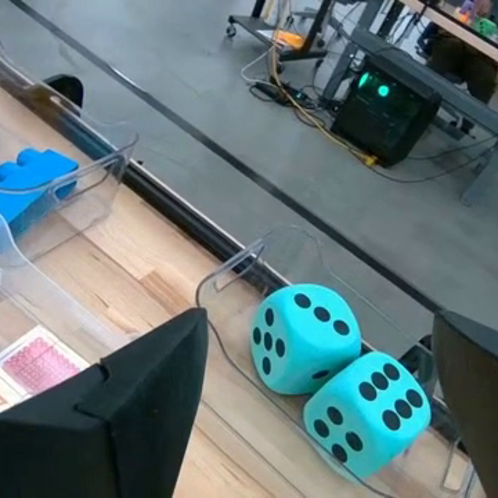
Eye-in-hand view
what's the side-to-side gap from the fingers to the turquoise dice @ <346, 374>
Report lengths in millimeters. A rough figure will do. 46mm to the right
In the wrist camera, up or down from the end effector centerline, how far is the turquoise dice @ <346, 374>? Report lengths in millimeters. A rough figure will do. 178mm down
Along the approach direction, how far must the gripper still advance to reach the turquoise dice @ <346, 374>? Report lengths in millimeters. A rough figure will do. 226mm
